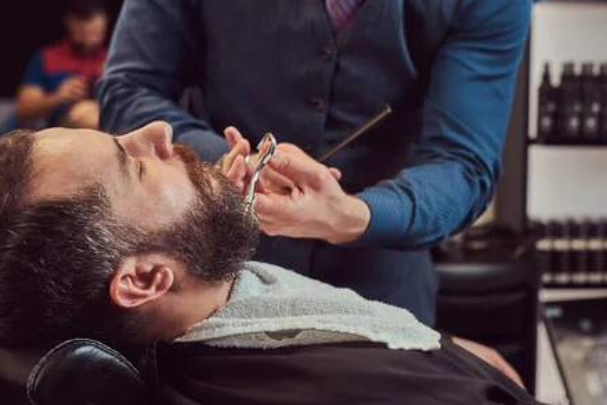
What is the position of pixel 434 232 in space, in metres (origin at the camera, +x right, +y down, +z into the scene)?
(0.23, 0.05, 1.93)

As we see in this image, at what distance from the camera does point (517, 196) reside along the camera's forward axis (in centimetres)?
461

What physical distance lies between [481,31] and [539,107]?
2.61 m

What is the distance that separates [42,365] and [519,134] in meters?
3.65

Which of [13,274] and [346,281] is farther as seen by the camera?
[346,281]

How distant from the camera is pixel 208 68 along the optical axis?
2082 mm

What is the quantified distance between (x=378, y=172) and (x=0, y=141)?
87cm

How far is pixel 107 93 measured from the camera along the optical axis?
205 centimetres

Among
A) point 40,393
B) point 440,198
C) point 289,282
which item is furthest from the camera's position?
point 440,198

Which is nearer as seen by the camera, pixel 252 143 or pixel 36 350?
pixel 36 350

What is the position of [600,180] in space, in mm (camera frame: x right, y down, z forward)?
(1300, -97, 4861)

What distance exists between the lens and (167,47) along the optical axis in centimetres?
205

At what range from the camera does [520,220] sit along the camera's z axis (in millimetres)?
4589

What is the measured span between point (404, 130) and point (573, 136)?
8.71 feet

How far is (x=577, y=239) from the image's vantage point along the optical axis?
15.0 feet

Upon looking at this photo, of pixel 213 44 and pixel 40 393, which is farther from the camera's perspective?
pixel 213 44

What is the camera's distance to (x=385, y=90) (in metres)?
2.00

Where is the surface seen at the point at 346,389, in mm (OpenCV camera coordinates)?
(48, 210, 1245)

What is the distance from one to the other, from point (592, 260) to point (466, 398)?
3.47m

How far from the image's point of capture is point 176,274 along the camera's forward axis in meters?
1.39

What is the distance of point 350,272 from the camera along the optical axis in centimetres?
201

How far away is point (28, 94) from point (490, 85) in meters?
4.27

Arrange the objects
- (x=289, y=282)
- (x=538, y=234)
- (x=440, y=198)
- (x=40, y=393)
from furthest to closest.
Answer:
(x=538, y=234), (x=440, y=198), (x=289, y=282), (x=40, y=393)
